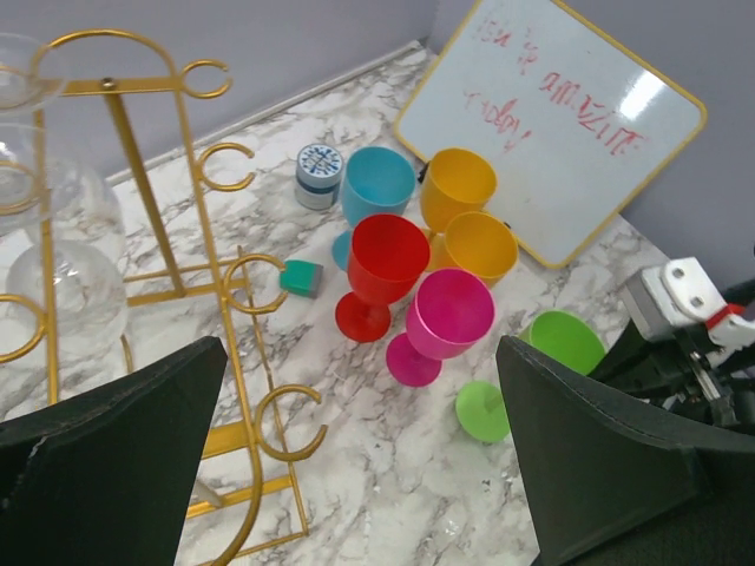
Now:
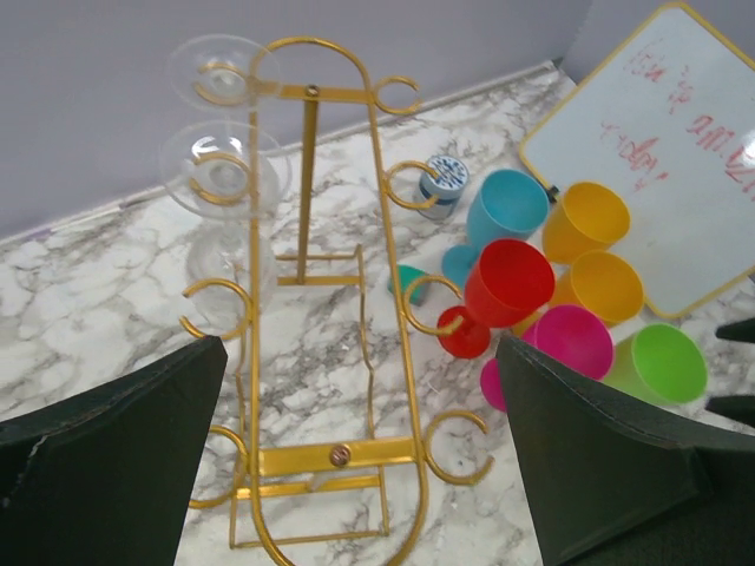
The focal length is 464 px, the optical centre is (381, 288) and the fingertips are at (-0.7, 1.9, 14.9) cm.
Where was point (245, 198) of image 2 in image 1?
[33, 203]
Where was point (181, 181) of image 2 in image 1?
out of view
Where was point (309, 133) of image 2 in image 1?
[121, 129]
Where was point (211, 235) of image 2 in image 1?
[29, 255]
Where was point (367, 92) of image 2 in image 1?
[173, 79]
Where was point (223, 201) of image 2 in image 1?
[9, 210]
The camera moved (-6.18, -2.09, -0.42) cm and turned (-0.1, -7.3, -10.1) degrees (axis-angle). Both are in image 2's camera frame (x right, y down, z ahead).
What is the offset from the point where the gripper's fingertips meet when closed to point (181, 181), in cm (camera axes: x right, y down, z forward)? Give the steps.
Match in image 1: out of view, so can't triangulate
Depth by eye ≈ 24.9 cm
Right of the camera ≈ -10.9 cm
Down from the camera ≈ -5.8 cm
From the fingertips = (right, down, depth) − fingertips = (-10.9, -5.8, 24.9) − (-0.7, 1.9, 14.9) = (-10.2, -7.7, 10.0) cm
Between the fingers? no
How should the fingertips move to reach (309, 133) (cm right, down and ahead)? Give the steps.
Match in image 1: (121, 129)
Lens distortion: small
Corrected for the turn = (121, 129) rotated by (0.1, 7.3, 10.1) degrees = (223, 101)
Disparity in x = 223 − 309 = -86 px
Pixels from centre = 223 − 381 = -158 px
Depth = (focal length × move right − pixels from centre × move ahead) / disparity = (464 × (-6.18) − (-158) × (-0.42)) / (-86) = (-2867.52 − 66.36) / (-86) = -2933.88 / (-86) = 34.1 cm
Right of the camera = (x − centre x) × depth / focal length = (309 − 381) × 34.1 / 464 = -5.3 cm
Down from the camera = (y − centre y) × depth / focal length = (133 − 288) × 34.1 / 464 = -11.4 cm
From the fingertips = (right, down, depth) − fingertips = (-5.3, -11.4, 34.1) − (-0.7, 1.9, 14.9) = (-4.6, -13.3, 19.2) cm
Between the fingers? no
